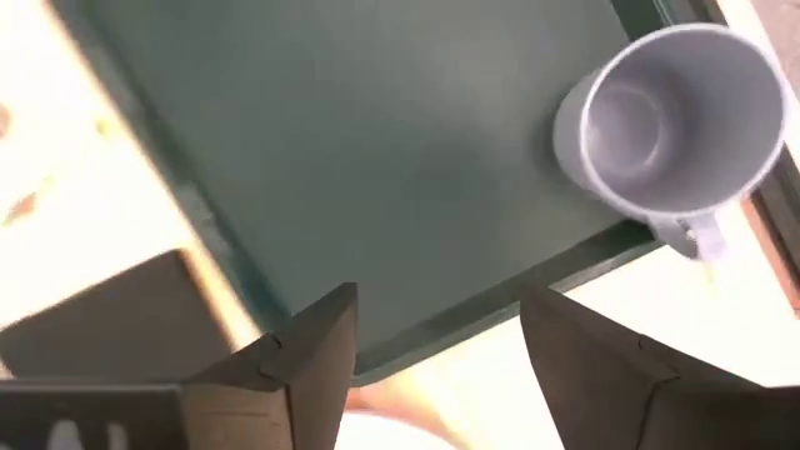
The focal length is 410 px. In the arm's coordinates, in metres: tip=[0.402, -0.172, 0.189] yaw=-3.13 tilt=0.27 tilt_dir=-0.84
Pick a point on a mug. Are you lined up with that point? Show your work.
Mug: at (690, 125)
Going straight down, the gripper lands at: (464, 213)
Offset right in the image ≈ 0.137 m
Offset up in the image ≈ 0.059 m
Image right, in the arm's axes = (cos(yaw), sin(yaw)) = (cos(-3.13), sin(-3.13)) = (-1.000, -0.012)
Image up, in the arm's axes = (-sin(yaw), cos(yaw)) = (0.012, -1.000)
Move = offset right × image right + offset up × image up = 0.137 × (-1.000, -0.012) + 0.059 × (0.012, -1.000) = (-0.136, -0.061) m
Target = tip + move = (0.402, -0.172) + (-0.136, -0.061) = (0.266, -0.233) m
Length of the move = √((-0.136)² + (-0.061)²) = 0.149 m
Lined up (within 0.02 m)? 0.149 ≥ 0.02, so no
